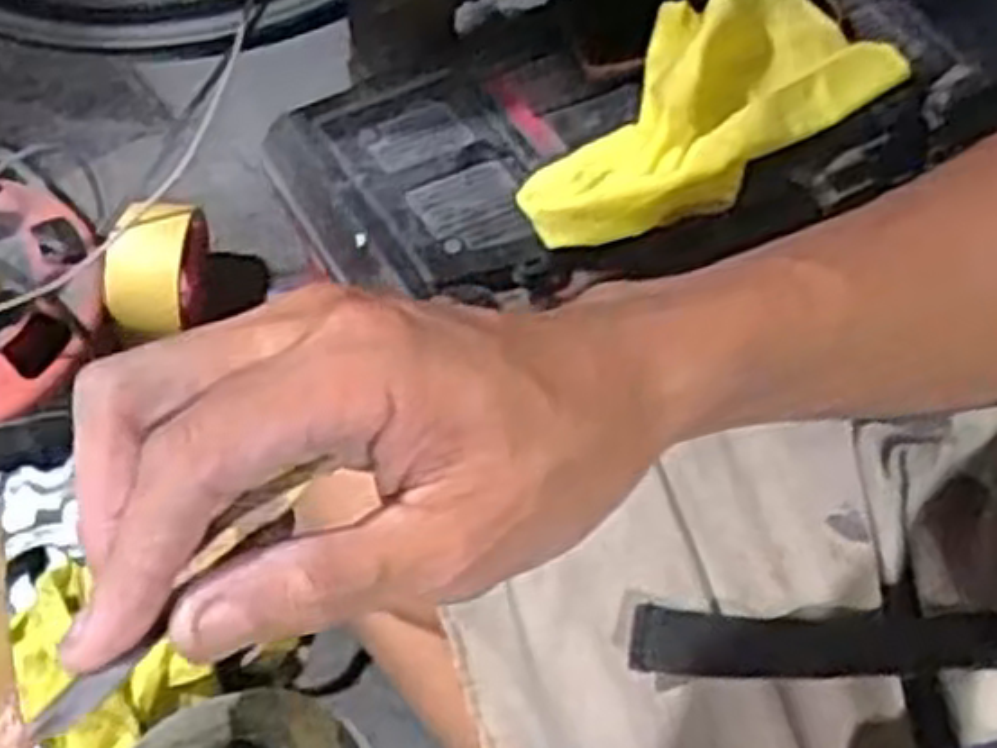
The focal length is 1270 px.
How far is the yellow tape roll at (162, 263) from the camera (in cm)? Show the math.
Opposite edges: (156, 203), (155, 338)
Physical size: about 9.2 cm
Apparent size = sqrt((156 - 155)^2 + (338 - 203)^2) = 135 px
Depth = focal length * physical size / apparent size = 1270 * 9.2 / 135 = 86.5 cm
